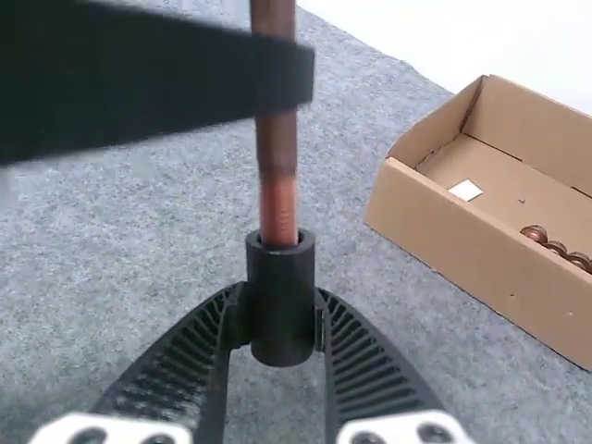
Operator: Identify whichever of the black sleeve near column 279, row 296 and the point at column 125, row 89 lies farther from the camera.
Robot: The black sleeve near column 279, row 296
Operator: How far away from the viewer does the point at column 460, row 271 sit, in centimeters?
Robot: 29.9 cm
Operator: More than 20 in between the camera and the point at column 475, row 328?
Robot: No
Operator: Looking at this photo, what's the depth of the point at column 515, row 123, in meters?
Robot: 0.398 m
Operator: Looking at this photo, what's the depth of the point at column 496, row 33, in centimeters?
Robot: 43.5 cm
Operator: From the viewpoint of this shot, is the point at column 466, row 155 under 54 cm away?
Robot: Yes
